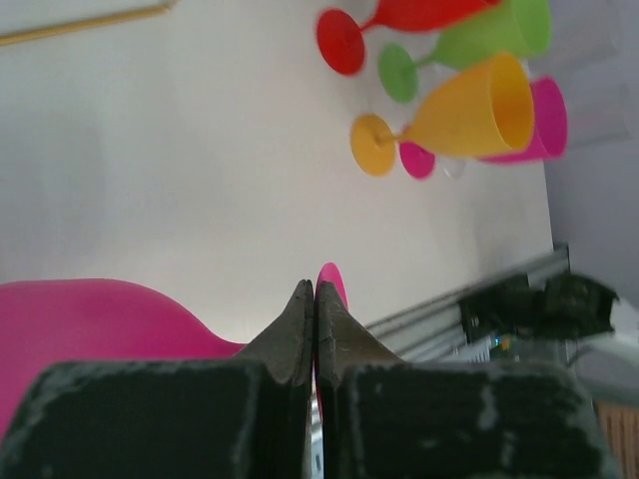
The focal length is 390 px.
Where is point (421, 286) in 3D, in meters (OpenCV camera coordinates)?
(0.129, 0.060, 0.504)

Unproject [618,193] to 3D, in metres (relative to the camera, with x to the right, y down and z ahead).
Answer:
(0.556, -0.089, 0.722)

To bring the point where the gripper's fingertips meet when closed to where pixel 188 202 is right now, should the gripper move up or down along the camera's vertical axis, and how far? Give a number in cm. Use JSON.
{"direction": "up", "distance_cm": 5.0}

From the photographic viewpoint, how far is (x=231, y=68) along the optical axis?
0.348 meters

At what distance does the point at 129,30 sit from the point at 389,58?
1.007 feet

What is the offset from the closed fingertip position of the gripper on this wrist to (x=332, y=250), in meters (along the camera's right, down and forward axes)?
(0.013, -0.007, 0.264)

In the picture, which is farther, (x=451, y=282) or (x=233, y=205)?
(x=451, y=282)

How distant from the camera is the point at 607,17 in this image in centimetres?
69.7

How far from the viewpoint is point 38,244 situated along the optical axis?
0.254 m

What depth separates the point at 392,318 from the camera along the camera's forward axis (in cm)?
46.7

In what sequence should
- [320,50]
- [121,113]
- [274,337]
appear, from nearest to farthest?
1. [274,337]
2. [121,113]
3. [320,50]

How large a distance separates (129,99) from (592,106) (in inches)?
31.77

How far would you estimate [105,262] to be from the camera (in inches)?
10.97

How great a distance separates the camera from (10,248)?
0.246 metres

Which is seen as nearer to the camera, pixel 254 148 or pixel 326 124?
pixel 254 148

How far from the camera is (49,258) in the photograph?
0.258 m

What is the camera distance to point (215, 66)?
0.338 metres

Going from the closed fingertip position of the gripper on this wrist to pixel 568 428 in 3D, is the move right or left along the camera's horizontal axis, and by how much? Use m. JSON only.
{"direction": "right", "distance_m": 0.022}

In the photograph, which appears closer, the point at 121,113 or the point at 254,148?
the point at 121,113

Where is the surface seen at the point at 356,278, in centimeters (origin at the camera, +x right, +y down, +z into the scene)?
(3.8, 4.3, 43.2)

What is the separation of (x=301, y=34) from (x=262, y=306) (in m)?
0.279

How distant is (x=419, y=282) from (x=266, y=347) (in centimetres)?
44.1

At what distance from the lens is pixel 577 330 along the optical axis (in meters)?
0.490

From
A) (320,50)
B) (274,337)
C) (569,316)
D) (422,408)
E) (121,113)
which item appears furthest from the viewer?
(569,316)

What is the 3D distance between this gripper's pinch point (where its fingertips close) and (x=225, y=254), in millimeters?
205

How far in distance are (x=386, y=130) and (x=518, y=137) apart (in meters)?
0.162

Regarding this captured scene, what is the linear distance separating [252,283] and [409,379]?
1.075 feet
